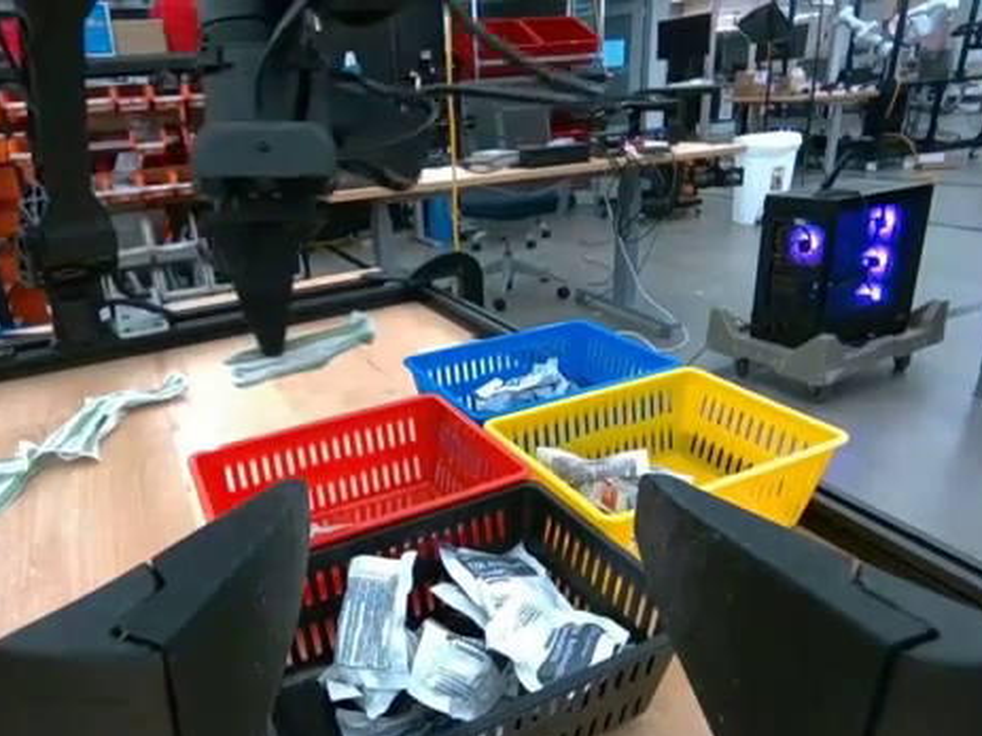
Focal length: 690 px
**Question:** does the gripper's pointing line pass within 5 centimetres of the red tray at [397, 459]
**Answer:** no

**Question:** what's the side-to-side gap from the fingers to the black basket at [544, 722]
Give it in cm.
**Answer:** Best guess: 3.8 centimetres right.

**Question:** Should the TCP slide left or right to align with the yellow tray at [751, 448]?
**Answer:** Going by the photo, right.

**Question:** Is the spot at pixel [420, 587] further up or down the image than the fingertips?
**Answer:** In the image, the spot at pixel [420, 587] appears further down.

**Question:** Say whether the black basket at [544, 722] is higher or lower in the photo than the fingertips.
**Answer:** The black basket at [544, 722] is lower in the photo.

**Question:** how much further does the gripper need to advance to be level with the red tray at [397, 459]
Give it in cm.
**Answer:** 28.5 centimetres forward.

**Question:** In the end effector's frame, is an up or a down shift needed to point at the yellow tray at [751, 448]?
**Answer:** Shift down.

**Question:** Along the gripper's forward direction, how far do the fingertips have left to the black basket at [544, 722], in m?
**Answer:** Close to 0.086 metres.

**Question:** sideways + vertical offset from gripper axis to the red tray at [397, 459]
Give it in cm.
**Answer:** It's 1.4 centimetres left and 13.3 centimetres down.

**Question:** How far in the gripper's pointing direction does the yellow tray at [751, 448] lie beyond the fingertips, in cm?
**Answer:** 25.6 centimetres from the fingertips.

